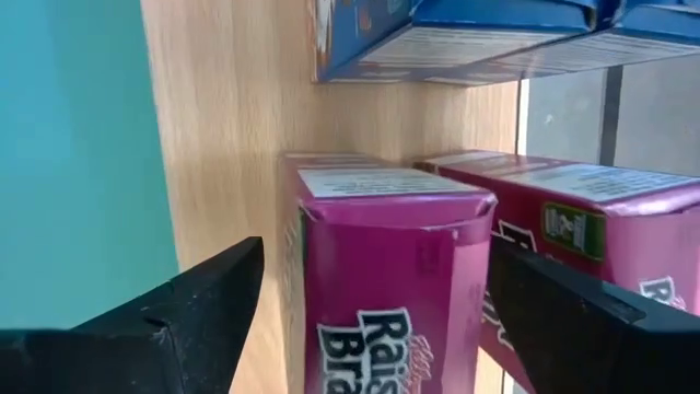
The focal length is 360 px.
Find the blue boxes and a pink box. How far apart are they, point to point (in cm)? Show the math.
Blue boxes: at (480, 39), depth ~ 8.2 cm
Pink box: at (389, 273), depth ~ 7.4 cm
Offset across the image ~ 5.7 cm
Depth offset = 8.2 - 7.4 = 0.8 cm
Distance = sqrt(offset across the image**2 + depth offset**2) = sqrt(5.7**2 + 0.8**2) = 5.8 cm
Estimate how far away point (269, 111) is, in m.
0.178
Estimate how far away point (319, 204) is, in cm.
7.2
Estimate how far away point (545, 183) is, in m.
0.110
